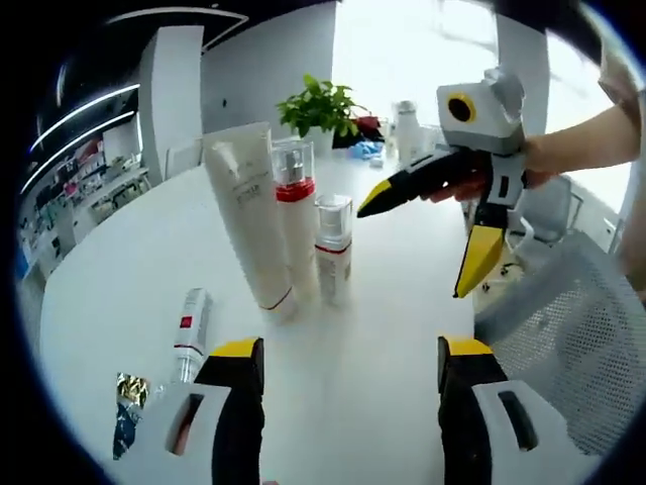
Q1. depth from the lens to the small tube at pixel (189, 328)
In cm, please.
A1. About 16.1 centimeters from the camera.

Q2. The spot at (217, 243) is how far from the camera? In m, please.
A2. 0.325 meters or so.

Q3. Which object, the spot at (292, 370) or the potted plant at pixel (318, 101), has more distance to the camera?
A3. The more distant is the potted plant at pixel (318, 101).

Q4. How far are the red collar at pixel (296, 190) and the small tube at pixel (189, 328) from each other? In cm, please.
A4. 17.4 centimeters or so.

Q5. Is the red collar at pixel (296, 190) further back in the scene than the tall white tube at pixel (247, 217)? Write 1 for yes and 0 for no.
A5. 1

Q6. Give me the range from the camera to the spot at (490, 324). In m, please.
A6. Looks like 0.193 meters.

